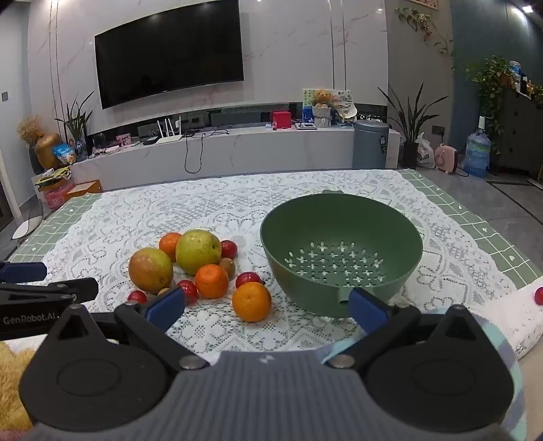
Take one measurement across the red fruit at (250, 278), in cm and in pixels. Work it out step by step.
Actual span ≈ 3.2 cm
Endpoints: (235, 280), (260, 277)
Span in the image = √((260 − 235)² + (280 − 277)²) = 25 px
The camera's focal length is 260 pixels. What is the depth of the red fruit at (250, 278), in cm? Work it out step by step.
Depth = focal length × actual span / span in the image = 260 × 3.2 / 25 = 33.3 cm
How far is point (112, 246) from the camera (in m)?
0.435
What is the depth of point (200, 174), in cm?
185.9
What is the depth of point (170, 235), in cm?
38.4
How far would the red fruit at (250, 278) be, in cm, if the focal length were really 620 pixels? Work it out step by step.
Depth = focal length × actual span / span in the image = 620 × 3.2 / 25 = 79.4 cm
